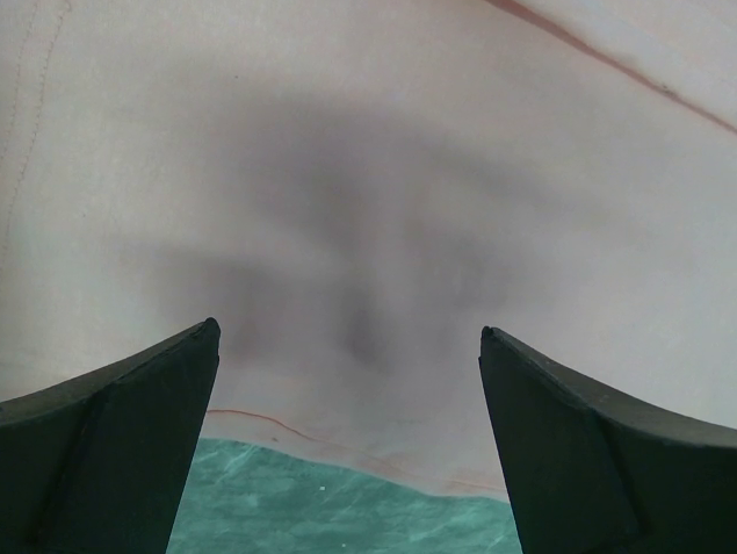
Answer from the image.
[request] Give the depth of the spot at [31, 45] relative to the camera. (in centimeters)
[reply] 14.0 centimetres
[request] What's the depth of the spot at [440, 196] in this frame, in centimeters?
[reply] 18.5 centimetres
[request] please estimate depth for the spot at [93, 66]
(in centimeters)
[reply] 14.5 centimetres
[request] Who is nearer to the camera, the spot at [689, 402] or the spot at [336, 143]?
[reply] the spot at [336, 143]
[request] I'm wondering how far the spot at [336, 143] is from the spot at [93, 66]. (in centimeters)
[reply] 8.2 centimetres
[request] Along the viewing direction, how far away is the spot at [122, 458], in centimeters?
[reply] 9.2 centimetres
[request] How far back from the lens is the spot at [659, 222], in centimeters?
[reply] 21.0 centimetres
